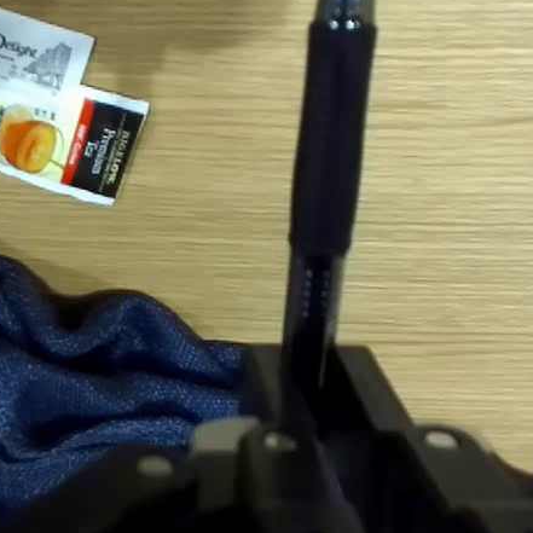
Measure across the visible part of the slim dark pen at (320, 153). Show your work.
True span ~ 1.0 cm
Opposite edges: (298, 151), (362, 158)
Span in pixels = sqrt((362 - 298)**2 + (158 - 151)**2) = 64 px
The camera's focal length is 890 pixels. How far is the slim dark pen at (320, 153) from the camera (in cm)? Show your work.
Distance from the camera = focal length * true span / span in pixels = 890 * 1.0 / 64 = 13.9 cm
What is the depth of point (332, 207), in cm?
14.8
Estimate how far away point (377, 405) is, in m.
0.14
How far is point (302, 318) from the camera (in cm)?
15.9
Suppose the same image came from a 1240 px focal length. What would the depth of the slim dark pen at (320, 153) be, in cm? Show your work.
Distance from the camera = focal length * true span / span in pixels = 1240 * 1.0 / 64 = 19.4 cm
